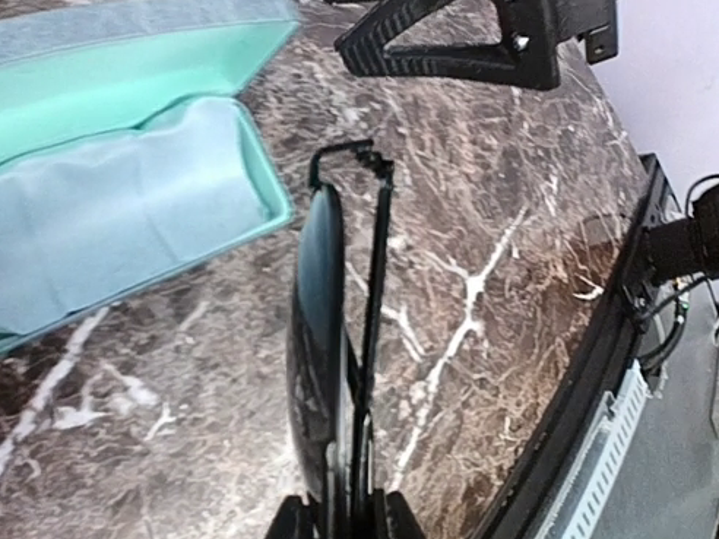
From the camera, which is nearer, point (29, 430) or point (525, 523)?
point (29, 430)

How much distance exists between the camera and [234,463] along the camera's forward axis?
204mm

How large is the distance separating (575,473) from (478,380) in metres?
0.137

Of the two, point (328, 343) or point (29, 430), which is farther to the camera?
point (29, 430)

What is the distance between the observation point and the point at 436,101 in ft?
1.119

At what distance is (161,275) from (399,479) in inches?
6.40

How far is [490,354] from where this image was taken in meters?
0.316

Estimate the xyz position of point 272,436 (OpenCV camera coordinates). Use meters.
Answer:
(-0.039, 0.076, 0.218)

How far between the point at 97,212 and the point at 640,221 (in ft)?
1.813

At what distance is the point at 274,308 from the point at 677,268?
44.0 cm

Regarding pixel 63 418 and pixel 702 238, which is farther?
pixel 702 238

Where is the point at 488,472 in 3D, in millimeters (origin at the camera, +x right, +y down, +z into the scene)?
(82, 128, 294)

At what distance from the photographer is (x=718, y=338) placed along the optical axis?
25.52 inches

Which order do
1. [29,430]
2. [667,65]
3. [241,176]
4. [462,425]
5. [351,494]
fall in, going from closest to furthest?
[351,494], [29,430], [241,176], [462,425], [667,65]

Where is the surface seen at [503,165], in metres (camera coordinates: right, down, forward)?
(0.112, -0.079, 0.371)

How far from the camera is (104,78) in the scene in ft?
0.478

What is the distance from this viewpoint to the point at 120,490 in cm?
17.3

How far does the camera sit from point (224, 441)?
204 millimetres

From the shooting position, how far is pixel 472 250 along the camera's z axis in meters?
0.327

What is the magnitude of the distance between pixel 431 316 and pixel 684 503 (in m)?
0.482

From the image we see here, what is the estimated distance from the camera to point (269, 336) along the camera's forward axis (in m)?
0.228

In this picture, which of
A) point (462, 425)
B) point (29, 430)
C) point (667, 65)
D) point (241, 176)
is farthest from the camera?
point (667, 65)
